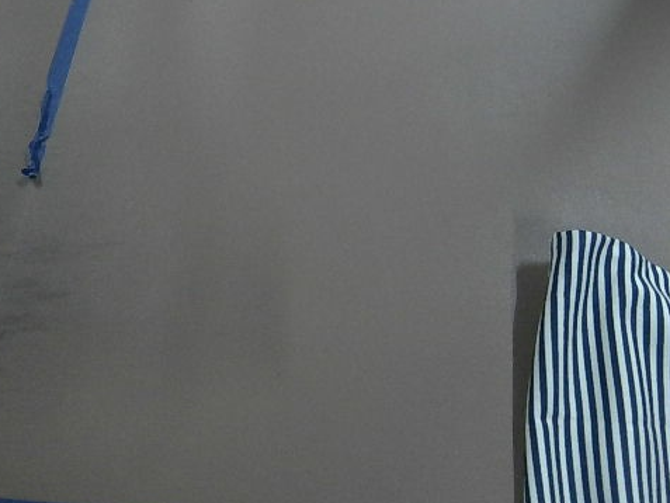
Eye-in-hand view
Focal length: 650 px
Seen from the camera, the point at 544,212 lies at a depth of 34 cm.
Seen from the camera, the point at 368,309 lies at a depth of 32 cm.
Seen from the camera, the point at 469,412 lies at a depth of 31 cm.
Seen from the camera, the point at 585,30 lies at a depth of 39 cm.
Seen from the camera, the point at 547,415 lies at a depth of 31 cm.
